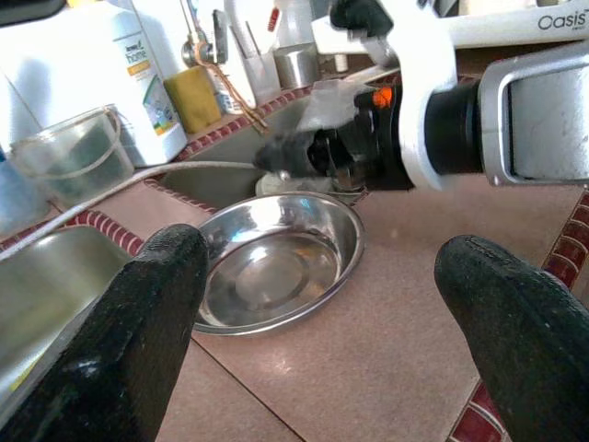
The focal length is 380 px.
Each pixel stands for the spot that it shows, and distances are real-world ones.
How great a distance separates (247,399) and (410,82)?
0.19 m

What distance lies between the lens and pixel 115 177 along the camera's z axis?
18.42 inches

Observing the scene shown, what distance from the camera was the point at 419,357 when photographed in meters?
0.19

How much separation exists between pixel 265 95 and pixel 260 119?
0.06 m

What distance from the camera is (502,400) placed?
0.07 m

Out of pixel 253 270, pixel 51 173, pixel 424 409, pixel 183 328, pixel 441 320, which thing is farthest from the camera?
pixel 51 173

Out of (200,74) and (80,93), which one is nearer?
(80,93)

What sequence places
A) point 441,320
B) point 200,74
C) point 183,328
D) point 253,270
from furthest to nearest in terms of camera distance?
point 200,74
point 253,270
point 441,320
point 183,328

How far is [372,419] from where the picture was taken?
17.5 centimetres

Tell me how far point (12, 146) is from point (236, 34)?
35.8cm

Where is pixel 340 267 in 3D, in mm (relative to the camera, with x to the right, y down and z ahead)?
(30, 34, 262)

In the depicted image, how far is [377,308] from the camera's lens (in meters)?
0.23

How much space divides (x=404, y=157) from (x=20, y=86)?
1.691 ft

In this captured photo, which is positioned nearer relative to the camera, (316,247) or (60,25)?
(316,247)

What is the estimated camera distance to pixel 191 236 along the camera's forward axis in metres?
0.10

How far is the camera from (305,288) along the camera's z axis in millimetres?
256

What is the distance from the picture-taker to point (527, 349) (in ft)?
0.22

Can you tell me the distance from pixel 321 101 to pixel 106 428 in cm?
63.1

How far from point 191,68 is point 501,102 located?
553 millimetres

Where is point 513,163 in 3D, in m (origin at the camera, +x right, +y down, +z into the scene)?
(0.097, -0.025, 0.165)

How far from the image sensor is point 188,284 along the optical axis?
8.6 cm

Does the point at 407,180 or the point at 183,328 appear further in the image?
the point at 407,180

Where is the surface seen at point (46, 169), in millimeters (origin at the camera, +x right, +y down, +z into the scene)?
(-291, -57, 427)
